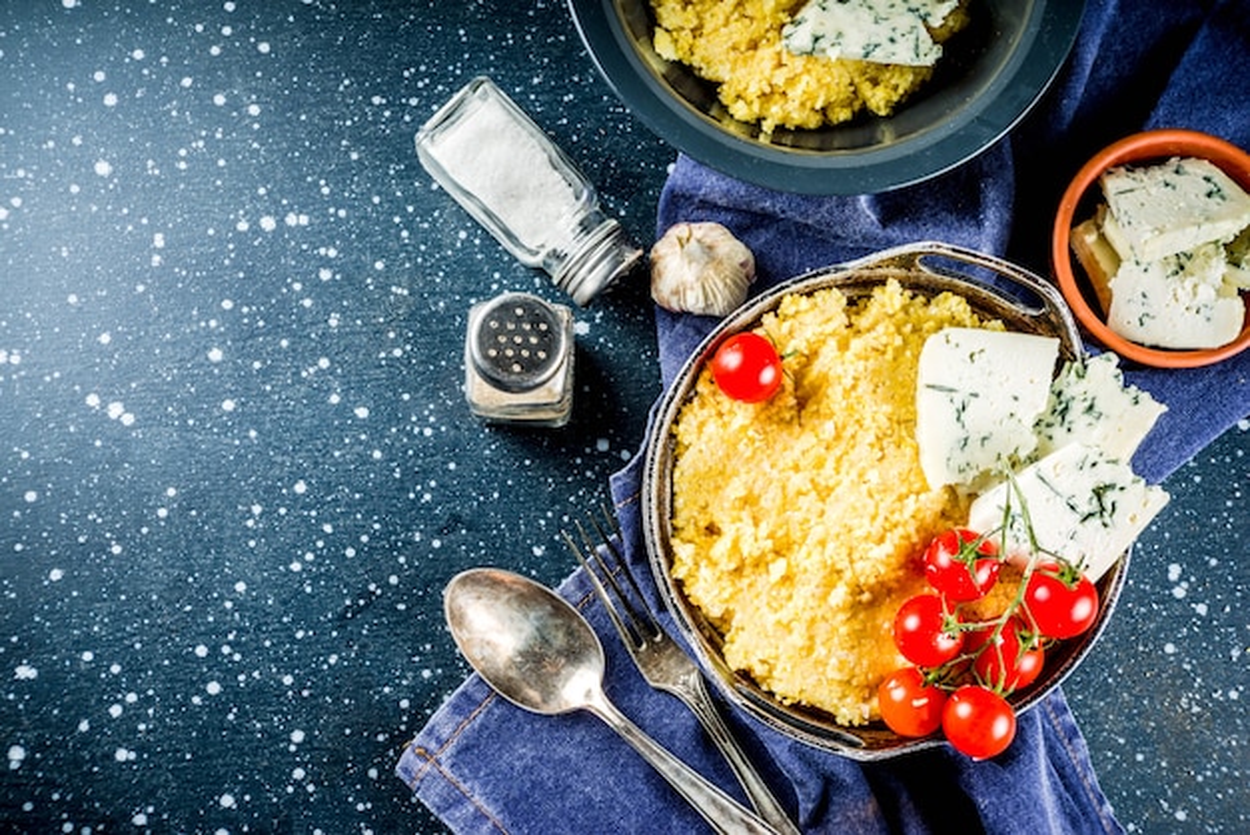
Q1. What's the distance to the cast iron skillet at pixel (x=859, y=280) from the camera position? Report lengths in cm. Just the number.
A1. 67.2

Q2. How far into the scene is the glass salt shaker at pixel (x=524, y=190), counting from the camera? Report lengths in cm. Just the number.
A2. 73.3

Q3. How far is the blue cheese wedge at pixel (x=1073, y=508) from me, looking through this camera? Report lengths in cm. Just the number.
A3. 63.9

